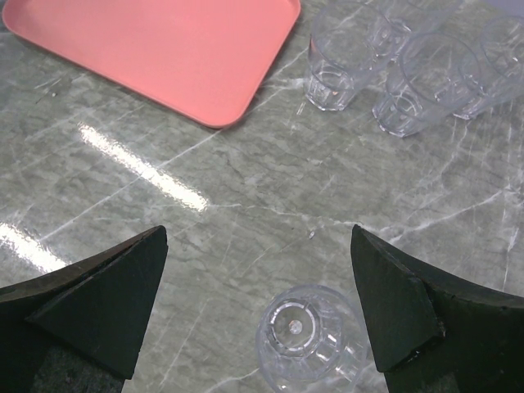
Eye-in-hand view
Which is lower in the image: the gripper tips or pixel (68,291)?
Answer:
pixel (68,291)
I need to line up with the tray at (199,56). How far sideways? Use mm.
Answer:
80 millimeters left
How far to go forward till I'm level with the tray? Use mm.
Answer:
293 millimeters
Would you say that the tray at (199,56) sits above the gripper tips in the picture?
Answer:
yes
